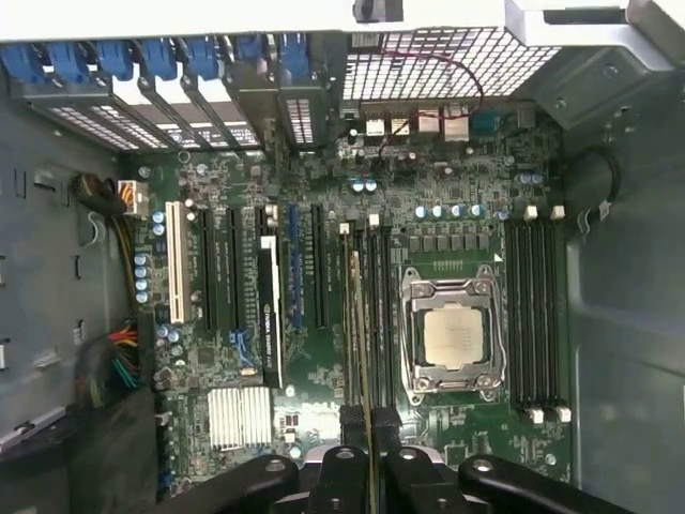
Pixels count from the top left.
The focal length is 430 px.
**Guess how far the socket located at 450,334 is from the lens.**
Roughly 0.311 meters.

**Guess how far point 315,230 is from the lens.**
Roughly 0.306 meters.

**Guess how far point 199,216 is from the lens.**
Roughly 0.306 meters.

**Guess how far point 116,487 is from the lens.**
Roughly 0.236 meters.

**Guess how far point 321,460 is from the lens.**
Roughly 0.118 meters.

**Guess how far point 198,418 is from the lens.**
Roughly 0.313 meters.

